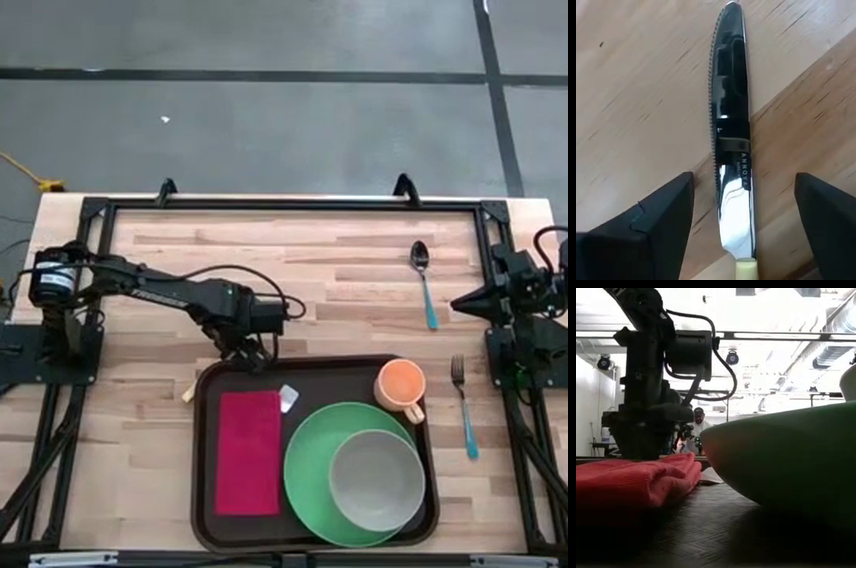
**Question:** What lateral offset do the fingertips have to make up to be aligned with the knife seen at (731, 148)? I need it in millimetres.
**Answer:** 8 millimeters left

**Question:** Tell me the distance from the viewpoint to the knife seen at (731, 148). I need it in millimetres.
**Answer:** 94 millimeters

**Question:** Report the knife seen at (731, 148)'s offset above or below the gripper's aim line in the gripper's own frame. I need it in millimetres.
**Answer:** 21 millimeters up

